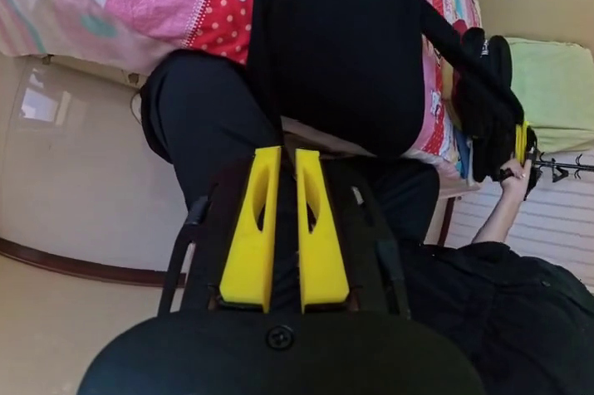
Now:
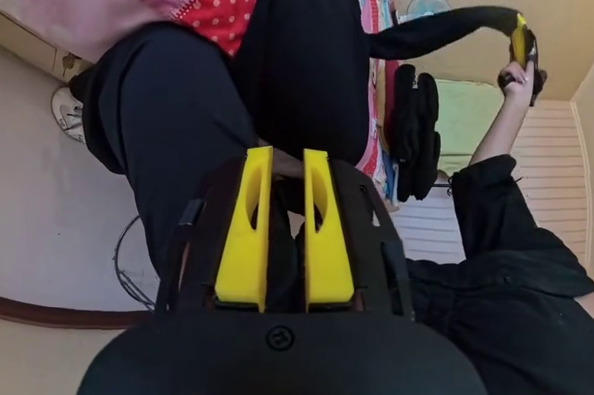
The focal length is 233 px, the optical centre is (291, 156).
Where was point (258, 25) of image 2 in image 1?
[258, 34]
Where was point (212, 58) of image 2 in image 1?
[224, 71]
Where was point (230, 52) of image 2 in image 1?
[241, 61]
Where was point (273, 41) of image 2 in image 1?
[281, 42]
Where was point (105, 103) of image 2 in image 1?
[152, 118]
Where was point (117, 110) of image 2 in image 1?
[159, 124]
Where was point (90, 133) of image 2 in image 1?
[149, 138]
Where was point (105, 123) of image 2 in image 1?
[155, 132]
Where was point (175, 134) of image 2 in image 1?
[196, 140]
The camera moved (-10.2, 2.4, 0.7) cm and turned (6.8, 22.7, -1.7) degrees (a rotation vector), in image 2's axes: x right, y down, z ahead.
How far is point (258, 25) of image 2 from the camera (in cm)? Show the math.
In image 1: (258, 34)
Lens distortion: too large to triangulate
Estimated depth ≈ 24.2 cm
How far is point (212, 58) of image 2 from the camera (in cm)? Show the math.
In image 1: (224, 71)
Lens distortion: too large to triangulate
Estimated depth ≈ 22.8 cm
